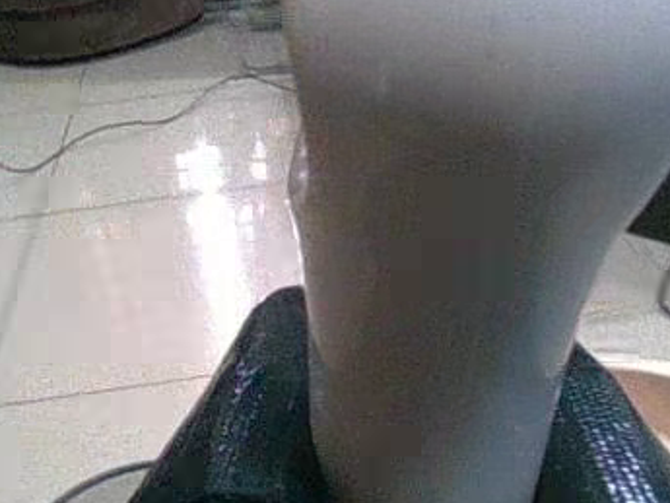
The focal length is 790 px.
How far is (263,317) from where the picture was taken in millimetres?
80

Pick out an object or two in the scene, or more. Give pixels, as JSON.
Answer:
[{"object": "broom handle", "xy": [484, 191]}]

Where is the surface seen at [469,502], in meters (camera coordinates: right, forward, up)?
(0.010, 0.061, -0.020)

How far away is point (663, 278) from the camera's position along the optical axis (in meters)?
1.19

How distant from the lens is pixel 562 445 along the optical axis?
0.07m

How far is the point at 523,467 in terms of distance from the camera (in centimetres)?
6.2

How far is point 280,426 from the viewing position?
61 millimetres

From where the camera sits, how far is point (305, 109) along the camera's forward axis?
6.5 centimetres

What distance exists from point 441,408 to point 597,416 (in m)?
0.02

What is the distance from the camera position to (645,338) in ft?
3.55

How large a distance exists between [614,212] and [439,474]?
0.03 meters

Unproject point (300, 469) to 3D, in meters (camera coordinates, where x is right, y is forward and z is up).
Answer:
(-0.003, 0.058, -0.016)

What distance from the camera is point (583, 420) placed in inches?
2.69
